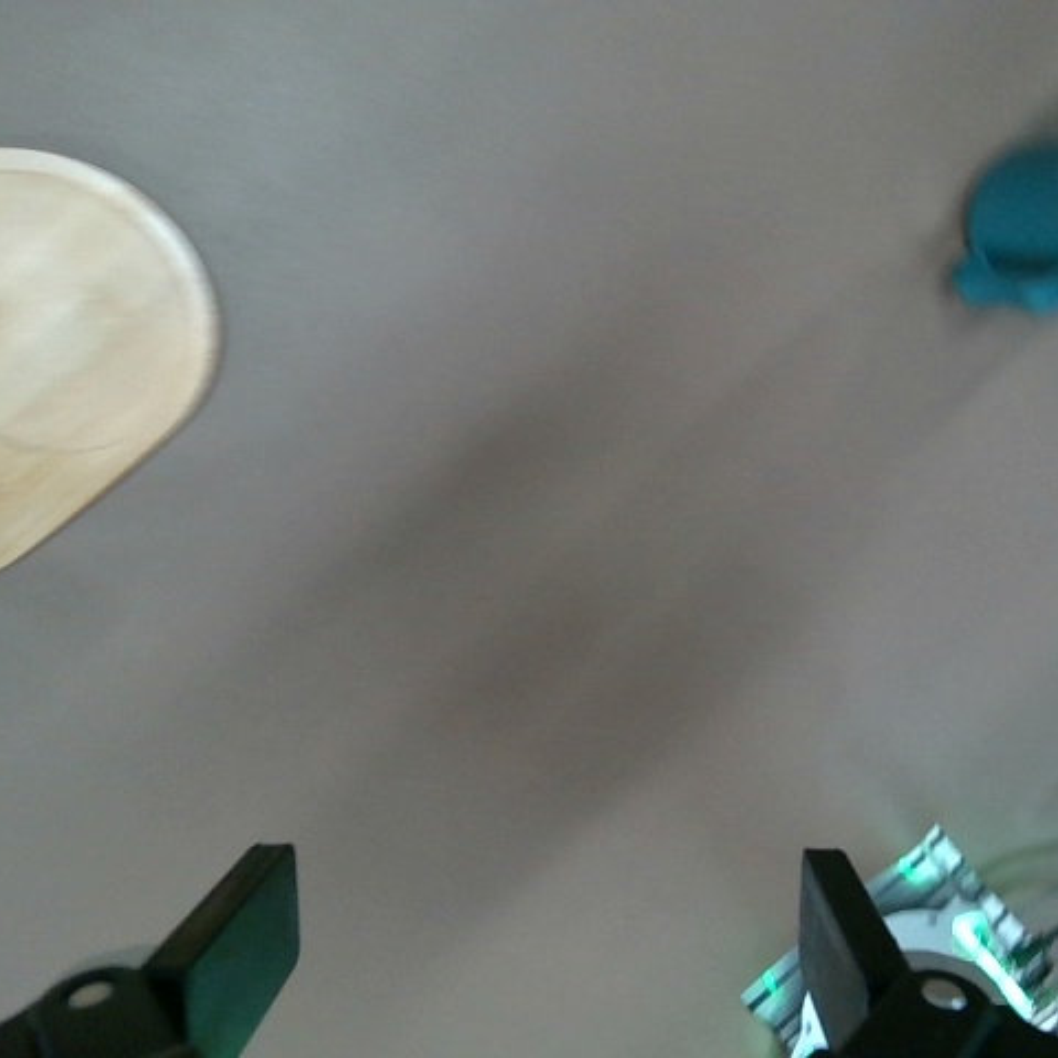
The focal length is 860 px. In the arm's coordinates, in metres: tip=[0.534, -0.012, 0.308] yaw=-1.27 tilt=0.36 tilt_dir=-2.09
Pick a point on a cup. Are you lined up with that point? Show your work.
Cup: pixel (1052, 223)
Spot straight below the gripper: (439, 466)
Error right in the picture ≈ 0.302 m
Error up in the picture ≈ 0.115 m
Picture right, in the arm's axes = (cos(yaw), sin(yaw)) = (cos(-1.27), sin(-1.27)) = (0.296, -0.955)
Picture up, in the arm's axes = (-sin(yaw), cos(yaw)) = (0.955, 0.296)
Move = error right × picture right + error up × picture up = 0.302 × (0.296, -0.955) + 0.115 × (0.955, 0.296) = (0.199, -0.254) m
New position = tip + move = (0.534, -0.012) + (0.199, -0.254) = (0.733, -0.266) m
Distance to move = √(0.199² + (-0.254)²) = 0.323 m
Lined up (within 0.02 m)? 0.323 ≥ 0.02, so no
